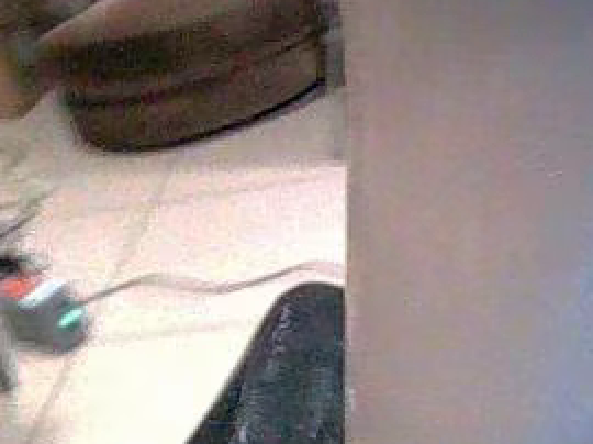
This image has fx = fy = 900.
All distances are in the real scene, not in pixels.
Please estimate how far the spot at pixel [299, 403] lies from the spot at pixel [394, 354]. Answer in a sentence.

I'd say 0.5 in.

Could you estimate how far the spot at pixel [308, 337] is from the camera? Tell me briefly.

Approximately 2.9 in.

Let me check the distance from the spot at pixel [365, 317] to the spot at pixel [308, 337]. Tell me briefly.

Roughly 0.6 in in a straight line.

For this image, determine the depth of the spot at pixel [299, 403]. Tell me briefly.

2.7 in.

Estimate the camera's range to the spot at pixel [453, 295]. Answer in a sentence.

Its depth is about 2.1 in.

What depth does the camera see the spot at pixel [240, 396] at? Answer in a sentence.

The spot at pixel [240, 396] sits about 2.8 in away.

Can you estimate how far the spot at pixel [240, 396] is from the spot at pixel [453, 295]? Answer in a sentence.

That's roughly 0.9 in.

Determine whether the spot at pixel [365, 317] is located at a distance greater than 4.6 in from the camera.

nope

